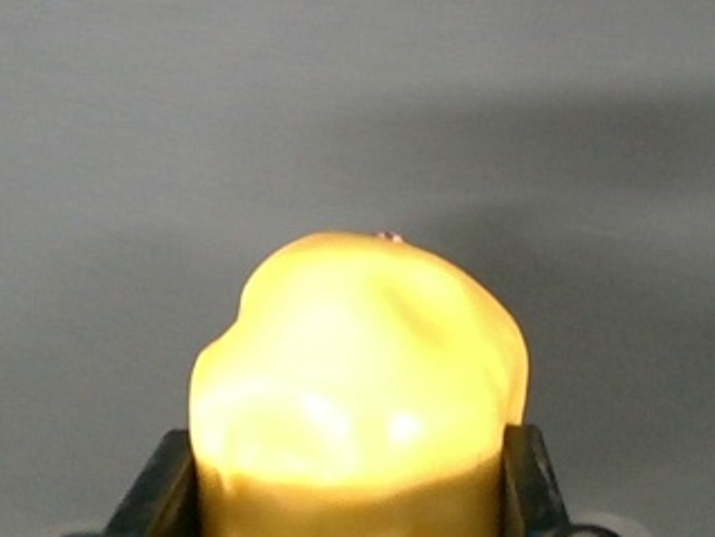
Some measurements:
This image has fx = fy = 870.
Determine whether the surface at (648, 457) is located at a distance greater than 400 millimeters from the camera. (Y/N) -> N
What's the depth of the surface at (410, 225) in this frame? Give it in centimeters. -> Roughly 24.9 centimeters
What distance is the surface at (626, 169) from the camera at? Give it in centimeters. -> Roughly 24.1 centimeters
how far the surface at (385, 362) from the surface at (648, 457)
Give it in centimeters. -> Roughly 15.7 centimeters
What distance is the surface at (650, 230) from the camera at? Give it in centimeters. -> Roughly 24.5 centimeters
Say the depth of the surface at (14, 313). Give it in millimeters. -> Roughly 264 millimeters
